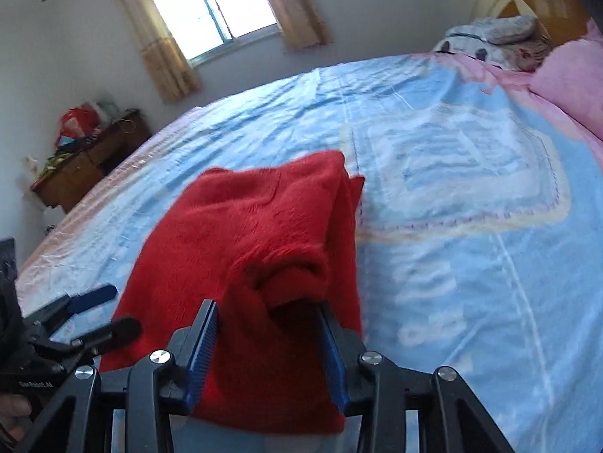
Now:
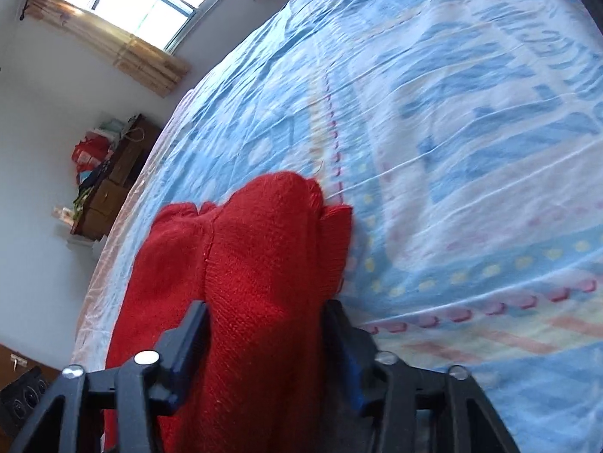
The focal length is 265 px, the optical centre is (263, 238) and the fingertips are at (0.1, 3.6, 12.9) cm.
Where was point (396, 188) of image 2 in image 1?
[389, 183]
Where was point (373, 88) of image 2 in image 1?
[381, 143]
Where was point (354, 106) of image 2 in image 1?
[369, 149]
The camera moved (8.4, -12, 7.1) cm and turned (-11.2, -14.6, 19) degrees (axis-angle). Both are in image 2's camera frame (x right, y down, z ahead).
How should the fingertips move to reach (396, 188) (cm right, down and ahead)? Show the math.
Same point in image 1: (389, 183)
Lens distortion: too large to triangulate
Depth by eye ~ 11.3 cm
Right of the camera ~ 6.3 cm
Down from the camera ~ -2.3 cm
Offset = (right, down, depth) - fingertips = (6.3, -2.3, 11.3) - (0.1, 3.6, 12.9) = (6.2, -5.9, -1.6) cm
Between the fingers? no
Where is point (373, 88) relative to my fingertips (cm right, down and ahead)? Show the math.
Same point in image 1: (381, 143)
Lens distortion: too large to triangulate
Depth by eye ~ 15.2 cm
Right of the camera ~ 7.7 cm
Down from the camera ~ -10.5 cm
Offset = (right, down, depth) - fingertips = (7.7, -10.5, 15.2) - (0.1, 3.6, 12.9) = (7.6, -14.1, 2.3) cm
Between the fingers? no
